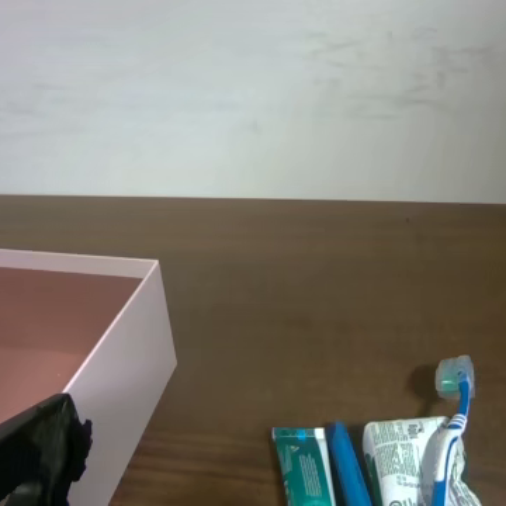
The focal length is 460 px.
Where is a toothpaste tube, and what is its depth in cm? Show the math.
Position in the image: (300, 443)
Edge pixels: (282, 469), (327, 463)
Size in pixels = √((327 − 282)² + (469 − 463)²) = 45 px
Physical size ≈ 2.6 cm
Depth = focal length × physical size / size in pixels = 460 × 2.6 / 45 = 26.6 cm
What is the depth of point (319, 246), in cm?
51.4
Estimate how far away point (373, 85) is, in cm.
55.4
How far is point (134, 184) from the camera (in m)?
0.633
